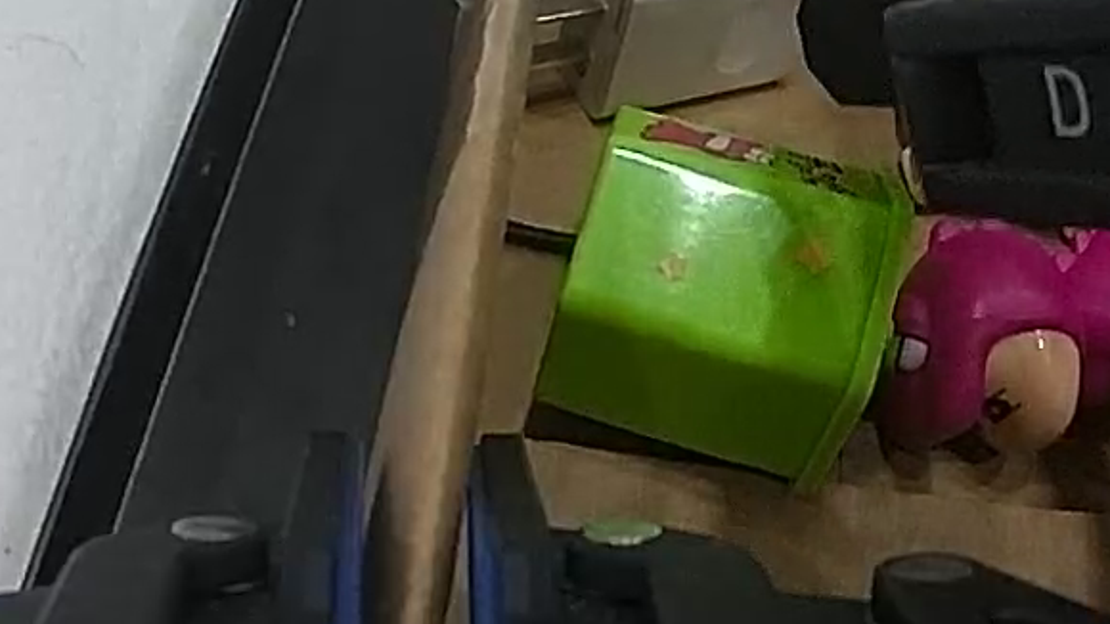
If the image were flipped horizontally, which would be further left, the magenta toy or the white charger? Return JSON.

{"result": "the magenta toy"}

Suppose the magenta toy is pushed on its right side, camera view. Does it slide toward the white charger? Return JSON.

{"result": "yes"}

